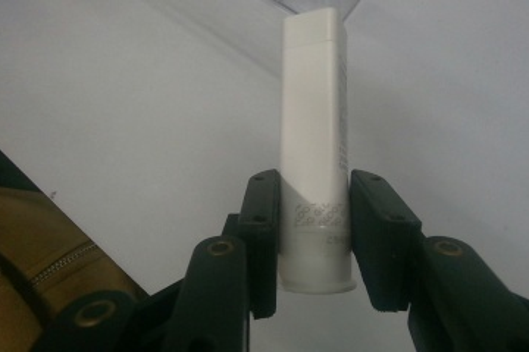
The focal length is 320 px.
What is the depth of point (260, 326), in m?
0.177
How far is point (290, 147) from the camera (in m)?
0.090
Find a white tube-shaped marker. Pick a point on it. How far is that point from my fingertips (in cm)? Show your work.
Where the fingertips would meet: at (304, 194), depth ≈ 11.2 cm
White tube-shaped marker: at (315, 247), depth ≈ 8.8 cm
Ahead = object depth - fingertip depth = 8.8 - 11.2 = -2.4 cm
Right of the fingertips ≈ 0.1 cm
Down from the fingertips ≈ 1.3 cm
Distance = √(ahead² + right² + down²) = √((-2.4)² + 0.1² + 1.3²) = 2.7 cm
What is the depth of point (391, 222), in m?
0.071
